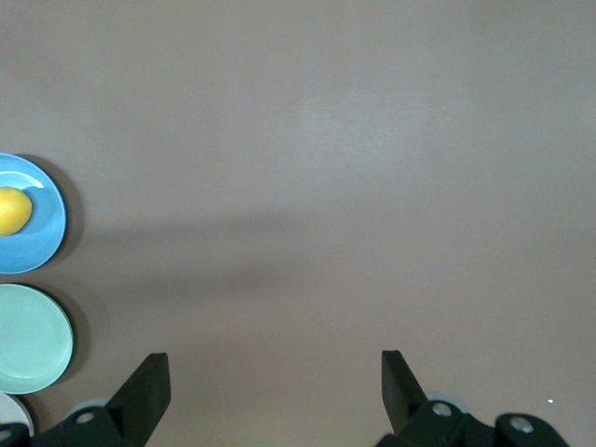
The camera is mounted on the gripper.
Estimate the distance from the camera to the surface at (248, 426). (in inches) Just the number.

25.9

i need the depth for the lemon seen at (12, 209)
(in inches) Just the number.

21.3

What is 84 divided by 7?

12

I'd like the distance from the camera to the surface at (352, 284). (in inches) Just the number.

24.5

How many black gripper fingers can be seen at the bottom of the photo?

Two

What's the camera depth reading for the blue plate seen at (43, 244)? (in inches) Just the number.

23.5

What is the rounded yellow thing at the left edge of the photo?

A lemon

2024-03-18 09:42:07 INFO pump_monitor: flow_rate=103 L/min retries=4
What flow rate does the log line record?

103 L/min

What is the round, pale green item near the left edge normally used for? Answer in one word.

Eating

